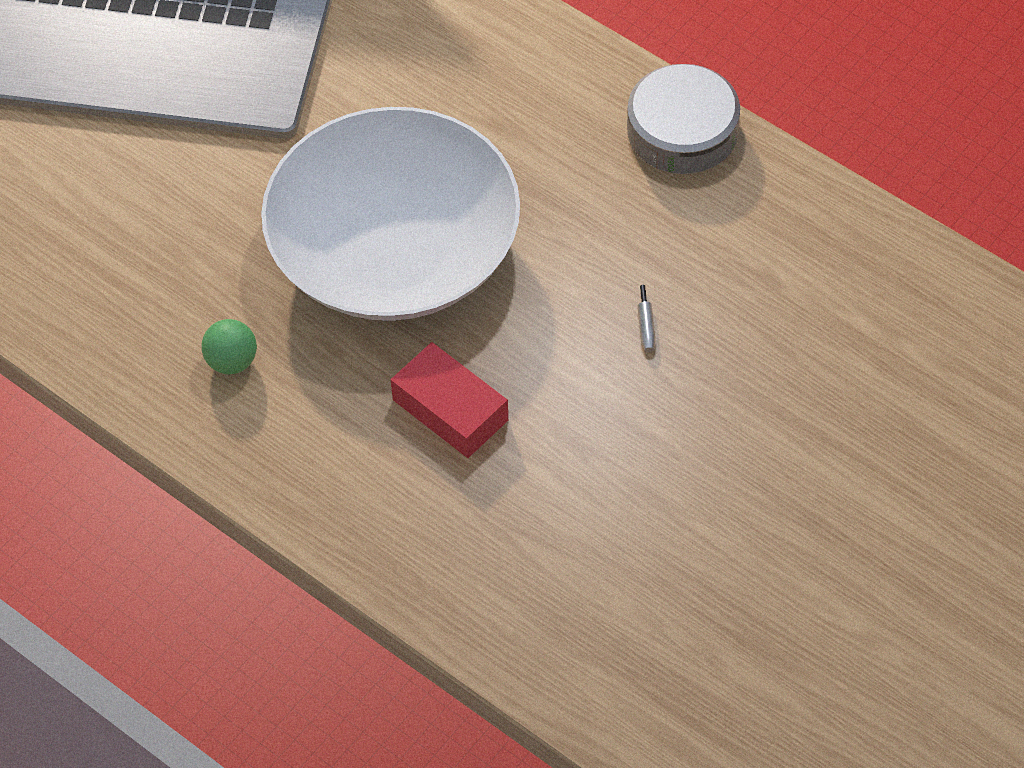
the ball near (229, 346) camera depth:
1.94 m
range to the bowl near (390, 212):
2.04 m
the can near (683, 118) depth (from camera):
2.04 m
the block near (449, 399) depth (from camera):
1.92 m
